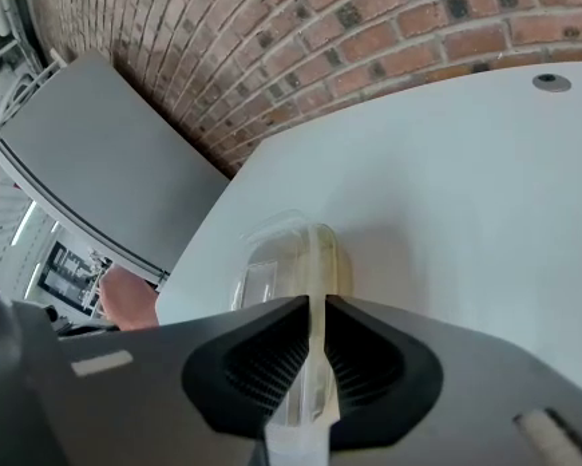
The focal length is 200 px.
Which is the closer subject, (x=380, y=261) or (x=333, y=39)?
(x=380, y=261)

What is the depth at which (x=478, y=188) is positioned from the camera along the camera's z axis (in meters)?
0.142

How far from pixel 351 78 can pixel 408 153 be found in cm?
24.7

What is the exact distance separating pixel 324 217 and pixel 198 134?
0.843 meters

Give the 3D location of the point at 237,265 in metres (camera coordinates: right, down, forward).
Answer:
(-0.092, 0.057, 0.350)

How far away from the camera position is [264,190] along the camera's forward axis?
1.406 ft

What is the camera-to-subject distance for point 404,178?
0.684ft

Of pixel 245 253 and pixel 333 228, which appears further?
pixel 245 253

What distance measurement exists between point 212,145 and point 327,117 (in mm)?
636

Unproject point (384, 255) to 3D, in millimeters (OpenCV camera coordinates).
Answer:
(91, 24, 186)

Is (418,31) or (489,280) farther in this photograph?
(418,31)

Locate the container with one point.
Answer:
[284,255]

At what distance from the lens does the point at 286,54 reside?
33.8 centimetres

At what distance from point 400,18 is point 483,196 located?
31.8 cm

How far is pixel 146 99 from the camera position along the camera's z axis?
0.754 meters

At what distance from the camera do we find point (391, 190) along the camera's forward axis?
214mm

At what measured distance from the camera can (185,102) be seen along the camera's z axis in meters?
0.656

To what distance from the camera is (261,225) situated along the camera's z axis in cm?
36.3
